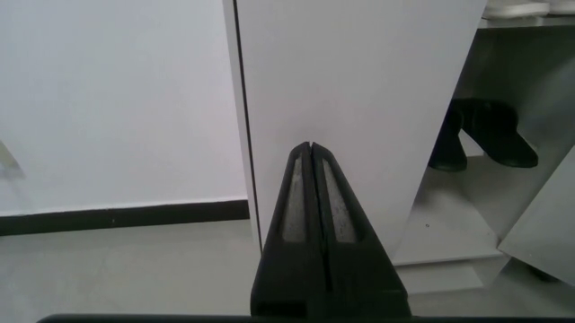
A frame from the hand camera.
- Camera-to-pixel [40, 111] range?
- Pixel [40, 111] sits about 0.614 m away.
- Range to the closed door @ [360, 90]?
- The depth is 0.332 m.
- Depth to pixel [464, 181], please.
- Looks like 0.727 m.
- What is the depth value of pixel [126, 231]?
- About 0.824 m.
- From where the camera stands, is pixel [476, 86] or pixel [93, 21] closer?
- Pixel [93, 21] sits closer.
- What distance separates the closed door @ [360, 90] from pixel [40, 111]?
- Around 0.660 m, point to point.
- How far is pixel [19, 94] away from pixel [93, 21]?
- I'd say 0.234 m.
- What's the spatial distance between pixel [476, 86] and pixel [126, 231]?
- That's roughly 0.956 m.
